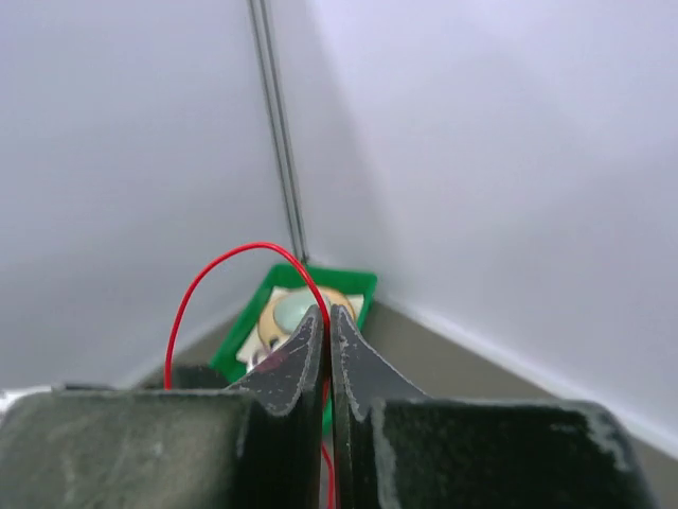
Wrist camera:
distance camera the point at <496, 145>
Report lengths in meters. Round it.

It's roughly 0.61 meters from the lens.

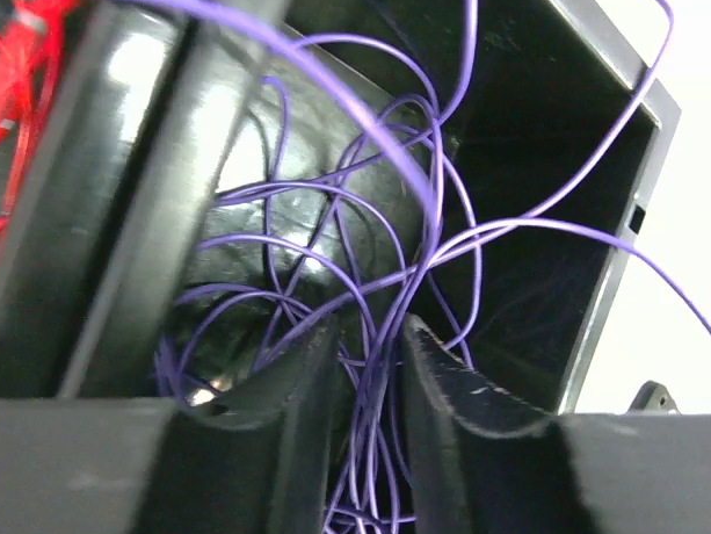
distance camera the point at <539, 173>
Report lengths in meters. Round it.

It's roughly 0.15 meters from the lens.

